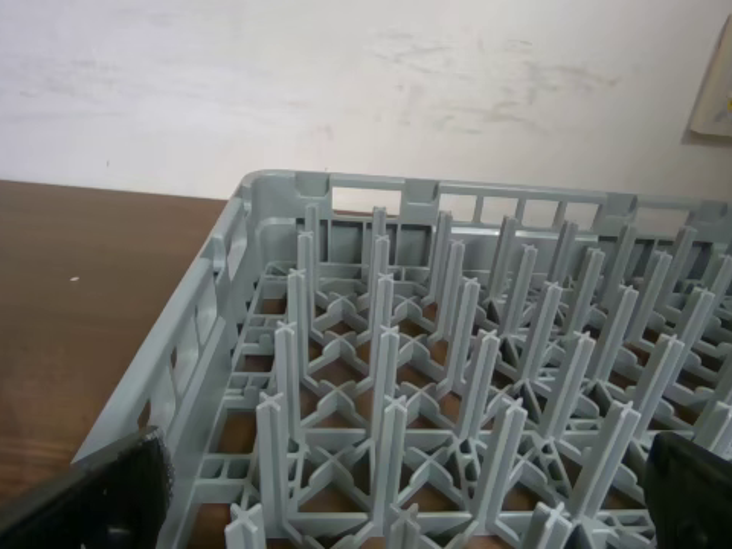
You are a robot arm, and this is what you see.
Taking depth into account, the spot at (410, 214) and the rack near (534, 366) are 0.18 m apart.
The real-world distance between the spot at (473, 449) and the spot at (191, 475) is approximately 0.15 m.
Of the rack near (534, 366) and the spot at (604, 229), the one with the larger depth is the spot at (604, 229).
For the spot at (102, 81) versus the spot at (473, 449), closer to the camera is the spot at (473, 449).
